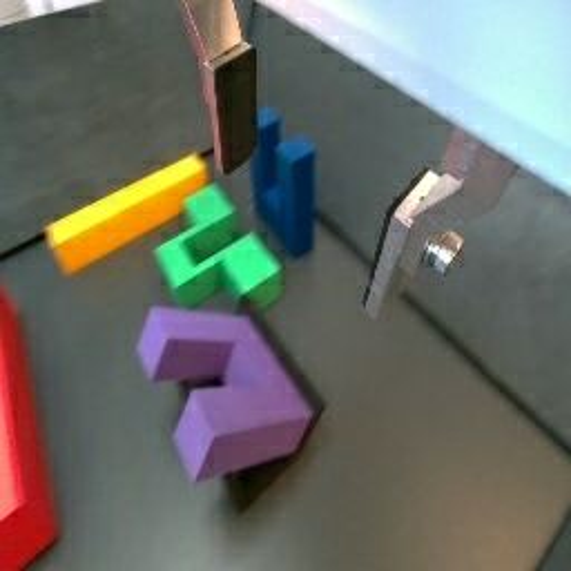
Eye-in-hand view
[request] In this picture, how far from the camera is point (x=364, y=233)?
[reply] 41.3 centimeters
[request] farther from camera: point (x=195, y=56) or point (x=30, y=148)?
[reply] point (x=195, y=56)
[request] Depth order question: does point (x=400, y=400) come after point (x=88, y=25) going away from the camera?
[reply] no
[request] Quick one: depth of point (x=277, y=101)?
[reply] 53.5 centimeters
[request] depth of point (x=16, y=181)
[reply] 45.5 centimeters
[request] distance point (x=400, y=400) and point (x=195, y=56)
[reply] 49.3 centimeters
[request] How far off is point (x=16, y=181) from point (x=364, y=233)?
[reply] 45.2 centimeters
